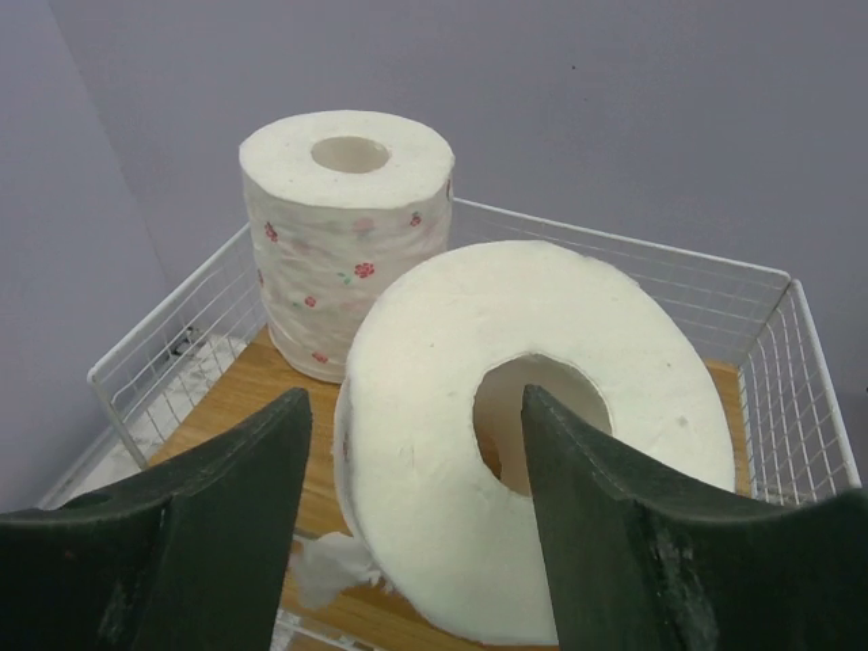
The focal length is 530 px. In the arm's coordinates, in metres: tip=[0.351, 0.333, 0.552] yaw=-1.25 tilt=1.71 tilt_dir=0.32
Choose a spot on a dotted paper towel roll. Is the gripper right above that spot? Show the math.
Dotted paper towel roll: pixel (347, 189)
Going straight down, the gripper lands at: (415, 398)
Offset right in the image ≈ -0.034 m
Offset up in the image ≈ 0.124 m
Image right, in the arm's axes = (cos(yaw), sin(yaw)) = (cos(-1.25), sin(-1.25)) = (0.315, -0.949)
Image up, in the arm's axes = (-sin(yaw), cos(yaw)) = (0.949, 0.315)
Move = offset right * image right + offset up * image up = -0.034 * (0.315, -0.949) + 0.124 * (0.949, 0.315) = (0.107, 0.071) m
Target = tip + move = (0.351, 0.333) + (0.107, 0.071) = (0.458, 0.404) m
Distance to move = sqrt(0.107^2 + 0.071^2) = 0.128 m
Lined up (within 0.02 m)? 0.128 >= 0.02, so no
